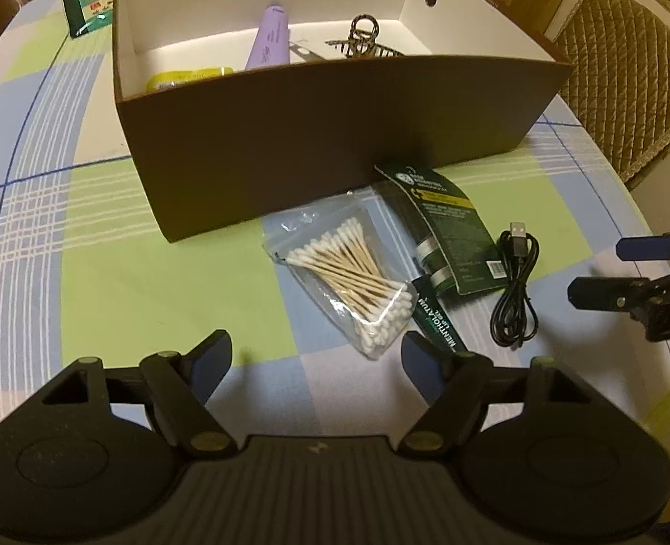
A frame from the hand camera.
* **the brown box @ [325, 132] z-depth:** 192 millimetres
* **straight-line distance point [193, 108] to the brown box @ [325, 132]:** 79 millimetres
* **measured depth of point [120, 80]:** 126 millimetres
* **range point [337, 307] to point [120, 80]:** 171 millimetres
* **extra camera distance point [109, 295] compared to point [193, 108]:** 62 millimetres
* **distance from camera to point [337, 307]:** 217 millimetres
